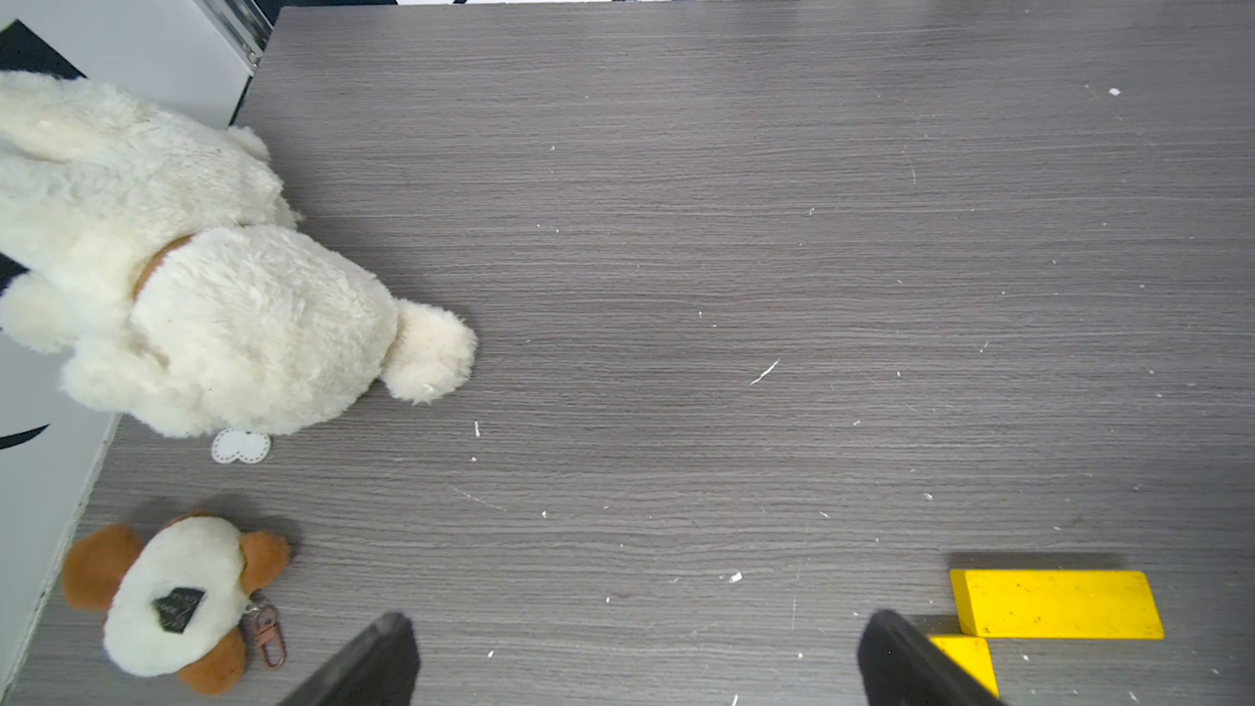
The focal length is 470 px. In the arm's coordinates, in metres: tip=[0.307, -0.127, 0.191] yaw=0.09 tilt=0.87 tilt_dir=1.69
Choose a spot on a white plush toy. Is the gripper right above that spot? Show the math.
White plush toy: pixel (222, 324)
Going straight down, the gripper lands at: (637, 608)
Error right in the picture ≈ -0.194 m
Error up in the picture ≈ 0.118 m
Picture right, in the arm's axes = (cos(yaw), sin(yaw)) = (cos(0.09), sin(0.09)) = (0.996, 0.090)
Picture up, in the arm's axes = (-sin(yaw), cos(yaw)) = (-0.090, 0.996)
Move = error right · picture right + error up · picture up = -0.194 · (0.996, 0.090) + 0.118 · (-0.090, 0.996) = (-0.204, 0.100) m
Goal = tip + move = (0.307, -0.127) + (-0.204, 0.100) = (0.103, -0.027) m
Distance to move = √((-0.204)² + 0.100²) = 0.227 m
Lined up (within 0.02 m)? 0.227 ≥ 0.02, so no
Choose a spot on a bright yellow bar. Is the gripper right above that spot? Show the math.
Bright yellow bar: pixel (1011, 604)
Going straight down, the gripper lands at: (637, 608)
Error right in the picture ≈ 0.193 m
Error up in the picture ≈ 0.002 m
Picture right, in the arm's axes = (cos(yaw), sin(yaw)) = (cos(0.09), sin(0.09)) = (0.996, 0.090)
Picture up, in the arm's axes = (-sin(yaw), cos(yaw)) = (-0.090, 0.996)
Move = error right · picture right + error up · picture up = 0.193 · (0.996, 0.090) + 0.002 · (-0.090, 0.996) = (0.192, 0.019) m
Goal = tip + move = (0.307, -0.127) + (0.192, 0.019) = (0.499, -0.108) m
Distance to move = √(0.192² + 0.019²) = 0.193 m
Lined up (within 0.02 m)? 0.193 ≥ 0.02, so no
